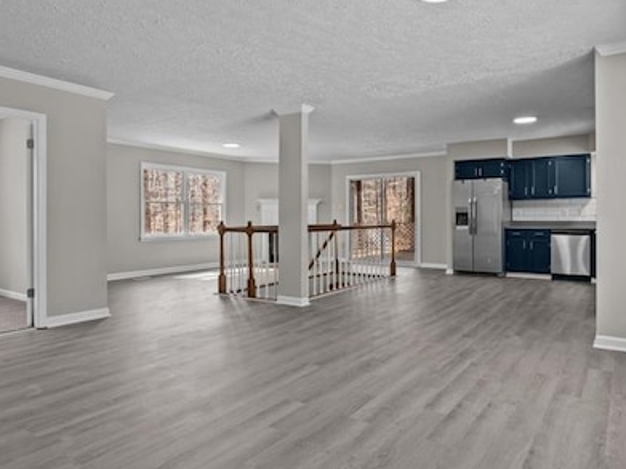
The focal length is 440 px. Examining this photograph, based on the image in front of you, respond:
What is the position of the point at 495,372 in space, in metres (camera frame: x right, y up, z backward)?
(1.28, -0.95, -2.94)

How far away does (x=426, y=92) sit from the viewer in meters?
4.74

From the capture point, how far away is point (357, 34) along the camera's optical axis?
127 inches

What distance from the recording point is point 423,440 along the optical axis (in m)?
2.10

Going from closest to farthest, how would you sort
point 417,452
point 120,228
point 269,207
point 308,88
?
1. point 417,452
2. point 308,88
3. point 120,228
4. point 269,207

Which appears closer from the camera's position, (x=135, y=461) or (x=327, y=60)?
(x=135, y=461)

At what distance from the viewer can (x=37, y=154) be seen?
15.2ft

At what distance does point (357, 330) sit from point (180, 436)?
2.20 m

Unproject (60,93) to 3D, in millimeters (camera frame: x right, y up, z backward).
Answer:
(-2538, 1445, -4743)

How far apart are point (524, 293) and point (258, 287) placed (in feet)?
13.0

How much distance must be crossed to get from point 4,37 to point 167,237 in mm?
5808

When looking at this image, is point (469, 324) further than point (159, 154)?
No

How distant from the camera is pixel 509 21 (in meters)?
2.89

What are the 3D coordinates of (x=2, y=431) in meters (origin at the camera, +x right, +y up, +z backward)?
(-1.56, -1.00, -2.47)

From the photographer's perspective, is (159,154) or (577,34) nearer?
(577,34)

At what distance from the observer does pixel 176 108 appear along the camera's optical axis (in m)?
5.66

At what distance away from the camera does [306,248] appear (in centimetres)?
559

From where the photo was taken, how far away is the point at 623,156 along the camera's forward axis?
316 centimetres

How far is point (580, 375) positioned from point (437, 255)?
634 centimetres

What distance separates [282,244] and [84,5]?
11.0 feet

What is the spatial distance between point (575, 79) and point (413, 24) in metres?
2.17

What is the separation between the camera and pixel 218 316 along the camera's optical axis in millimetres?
5081

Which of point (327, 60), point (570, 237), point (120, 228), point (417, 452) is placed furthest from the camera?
point (120, 228)
